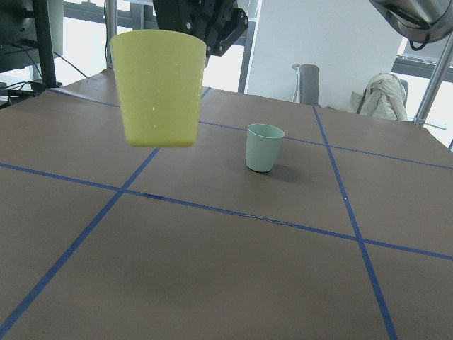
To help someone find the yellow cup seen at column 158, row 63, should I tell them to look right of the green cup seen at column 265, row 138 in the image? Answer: No
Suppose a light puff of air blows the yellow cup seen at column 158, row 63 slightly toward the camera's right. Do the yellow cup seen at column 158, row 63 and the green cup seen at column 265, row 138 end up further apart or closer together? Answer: Closer together
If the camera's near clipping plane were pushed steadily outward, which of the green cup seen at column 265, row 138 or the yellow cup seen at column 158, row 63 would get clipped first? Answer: The yellow cup
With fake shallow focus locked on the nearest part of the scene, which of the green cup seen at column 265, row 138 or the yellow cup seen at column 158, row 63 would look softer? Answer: The green cup
